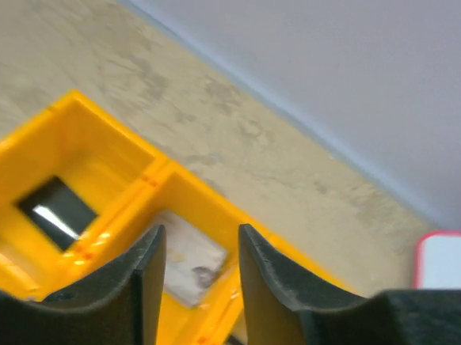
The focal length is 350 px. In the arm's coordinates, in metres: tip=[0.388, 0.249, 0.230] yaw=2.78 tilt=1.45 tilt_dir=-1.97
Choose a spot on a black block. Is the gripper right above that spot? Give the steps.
Black block: at (57, 212)
Spot straight below the gripper: (141, 324)
Error right in the image ~ -0.097 m
Error up in the image ~ 0.103 m
Image right, in the arm's axes = (cos(yaw), sin(yaw)) = (cos(2.78), sin(2.78)) = (-0.935, 0.354)
Image up, in the arm's axes = (-sin(yaw), cos(yaw)) = (-0.354, -0.935)
Move = error right * image right + error up * image up = -0.097 * (-0.935, 0.354) + 0.103 * (-0.354, -0.935) = (0.054, -0.131) m
Target = tip + move = (0.388, 0.249) + (0.054, -0.131) = (0.442, 0.118) m
Distance to move = sqrt(0.054**2 + (-0.131)**2) = 0.142 m
Lined up (within 0.02 m)? 0.142 >= 0.02, so no
